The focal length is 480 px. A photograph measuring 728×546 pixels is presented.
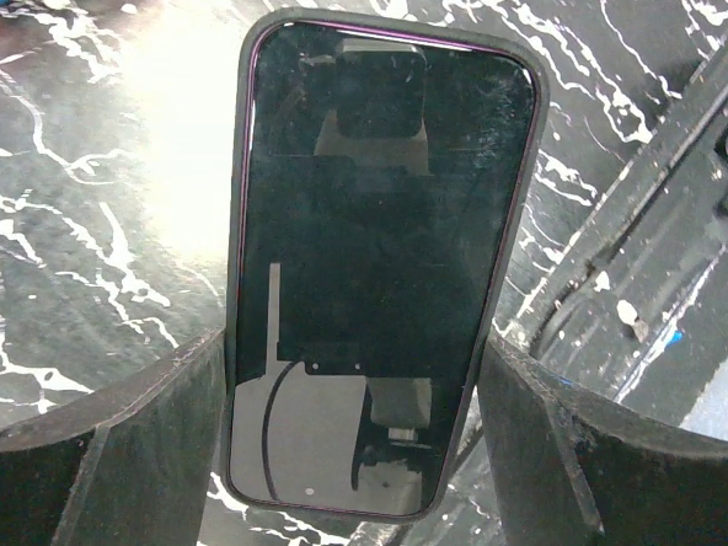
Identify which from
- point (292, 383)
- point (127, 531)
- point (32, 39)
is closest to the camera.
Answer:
point (127, 531)

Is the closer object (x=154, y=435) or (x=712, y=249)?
(x=154, y=435)

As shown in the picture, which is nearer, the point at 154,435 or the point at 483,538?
the point at 154,435

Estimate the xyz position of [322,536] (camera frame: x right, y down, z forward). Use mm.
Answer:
(-25, 162, 290)

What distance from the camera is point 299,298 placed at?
130 millimetres

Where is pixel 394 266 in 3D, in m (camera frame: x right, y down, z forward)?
(0.008, -0.002, 0.127)

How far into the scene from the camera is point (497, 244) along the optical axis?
12.6 centimetres

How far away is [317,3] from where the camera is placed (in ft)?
0.92

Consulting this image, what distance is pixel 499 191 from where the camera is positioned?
0.395ft

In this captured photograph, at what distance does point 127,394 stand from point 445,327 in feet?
0.26

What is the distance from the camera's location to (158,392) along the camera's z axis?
3.60 inches

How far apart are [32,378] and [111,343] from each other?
0.04 meters

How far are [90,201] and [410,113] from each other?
0.704 feet

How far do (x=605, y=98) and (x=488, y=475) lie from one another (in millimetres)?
261

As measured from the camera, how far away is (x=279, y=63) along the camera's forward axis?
0.11m

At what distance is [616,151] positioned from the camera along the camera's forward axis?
0.32 m

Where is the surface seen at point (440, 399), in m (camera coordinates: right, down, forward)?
(0.023, 0.037, 0.141)

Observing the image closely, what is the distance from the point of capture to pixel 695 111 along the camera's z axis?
13.17 inches

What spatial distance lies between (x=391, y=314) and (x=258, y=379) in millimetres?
43

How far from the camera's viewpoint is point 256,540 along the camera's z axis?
11.08 inches

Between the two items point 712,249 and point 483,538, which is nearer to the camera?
point 483,538

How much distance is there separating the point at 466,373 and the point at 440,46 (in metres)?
0.09

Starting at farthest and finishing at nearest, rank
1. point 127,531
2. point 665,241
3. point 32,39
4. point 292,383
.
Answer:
1. point 665,241
2. point 32,39
3. point 292,383
4. point 127,531
